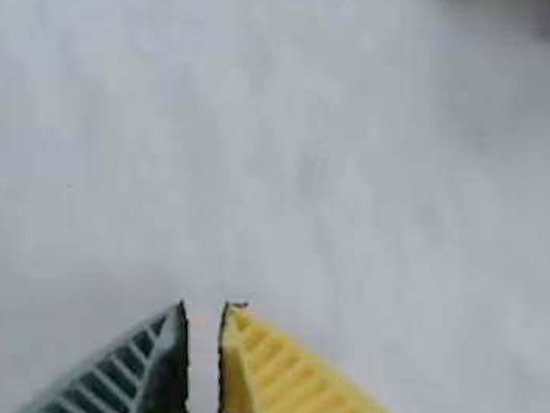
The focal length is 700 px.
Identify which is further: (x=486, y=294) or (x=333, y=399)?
(x=486, y=294)

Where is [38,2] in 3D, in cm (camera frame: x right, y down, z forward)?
(-6.9, -6.0, 20.3)

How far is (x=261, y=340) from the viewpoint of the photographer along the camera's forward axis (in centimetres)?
12.0

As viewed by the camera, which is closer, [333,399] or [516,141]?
[333,399]

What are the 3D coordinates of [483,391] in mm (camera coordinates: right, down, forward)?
(43, 39, 150)

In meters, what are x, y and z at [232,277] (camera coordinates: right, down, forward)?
(-0.010, 0.017, 0.168)

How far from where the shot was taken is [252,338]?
121mm

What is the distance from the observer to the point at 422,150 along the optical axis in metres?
0.169

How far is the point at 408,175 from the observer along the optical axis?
168 millimetres

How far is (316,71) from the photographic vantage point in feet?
0.590

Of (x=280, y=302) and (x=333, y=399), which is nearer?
(x=333, y=399)

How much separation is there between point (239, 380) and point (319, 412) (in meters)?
0.018

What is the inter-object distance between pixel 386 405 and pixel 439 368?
14 millimetres

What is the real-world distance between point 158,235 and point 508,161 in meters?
0.084

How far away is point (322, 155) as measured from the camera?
0.567ft

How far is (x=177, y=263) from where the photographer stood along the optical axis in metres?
0.171

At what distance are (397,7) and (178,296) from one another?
0.091 metres

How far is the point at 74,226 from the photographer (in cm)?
17.9

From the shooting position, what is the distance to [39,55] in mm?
198

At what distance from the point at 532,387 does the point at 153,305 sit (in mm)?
85
